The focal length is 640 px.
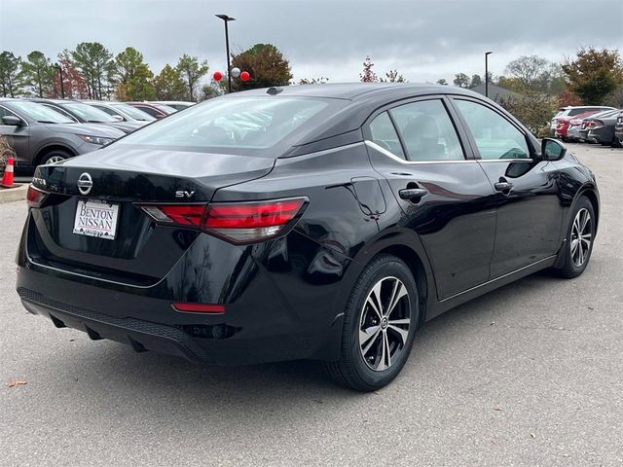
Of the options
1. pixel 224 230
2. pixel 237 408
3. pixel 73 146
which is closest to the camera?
pixel 224 230

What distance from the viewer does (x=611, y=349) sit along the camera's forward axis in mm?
3988

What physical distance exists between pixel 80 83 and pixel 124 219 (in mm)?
81089

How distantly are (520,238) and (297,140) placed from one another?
208 cm

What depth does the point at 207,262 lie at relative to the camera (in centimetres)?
275

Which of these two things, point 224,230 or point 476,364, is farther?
point 476,364

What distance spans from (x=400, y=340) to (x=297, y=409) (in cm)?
72

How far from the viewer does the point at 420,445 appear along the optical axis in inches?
113

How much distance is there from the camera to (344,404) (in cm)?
330

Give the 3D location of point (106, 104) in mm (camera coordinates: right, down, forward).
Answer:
(-5013, -3155, 15703)

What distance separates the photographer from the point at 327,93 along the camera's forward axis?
3.81 m

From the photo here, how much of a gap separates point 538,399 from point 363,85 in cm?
209

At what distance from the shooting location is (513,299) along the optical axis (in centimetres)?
509

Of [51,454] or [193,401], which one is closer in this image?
[51,454]

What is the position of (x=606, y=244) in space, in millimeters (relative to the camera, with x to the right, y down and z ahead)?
(3216, 122, 6988)

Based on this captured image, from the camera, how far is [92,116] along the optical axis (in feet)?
42.7

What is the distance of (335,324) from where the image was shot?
3.08 m

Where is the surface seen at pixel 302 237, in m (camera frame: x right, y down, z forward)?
(-0.04, 0.02, 2.89)

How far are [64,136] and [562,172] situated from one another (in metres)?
8.47

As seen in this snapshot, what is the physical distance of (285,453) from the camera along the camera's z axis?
2.83 metres

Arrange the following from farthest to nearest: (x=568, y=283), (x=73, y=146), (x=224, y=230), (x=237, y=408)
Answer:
1. (x=73, y=146)
2. (x=568, y=283)
3. (x=237, y=408)
4. (x=224, y=230)

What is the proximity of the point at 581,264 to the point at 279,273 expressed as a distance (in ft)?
12.5

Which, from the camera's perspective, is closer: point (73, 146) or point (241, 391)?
point (241, 391)
